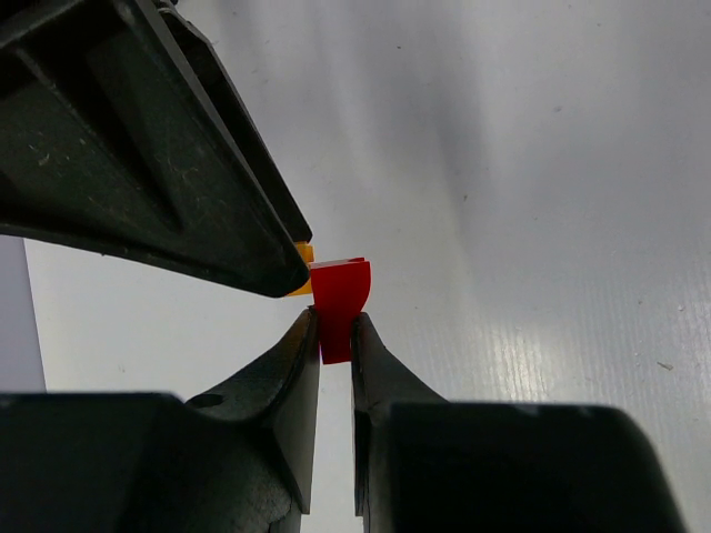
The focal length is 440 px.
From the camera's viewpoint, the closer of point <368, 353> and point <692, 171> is point <368, 353>.
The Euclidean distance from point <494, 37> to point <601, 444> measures 27 cm.
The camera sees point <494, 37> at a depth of 25 cm.
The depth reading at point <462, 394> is 27 cm.
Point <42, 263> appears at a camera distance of 48 cm.
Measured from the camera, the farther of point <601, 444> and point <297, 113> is point <297, 113>.
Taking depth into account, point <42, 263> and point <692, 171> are 58 cm apart.
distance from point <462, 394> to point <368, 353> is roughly 19 cm
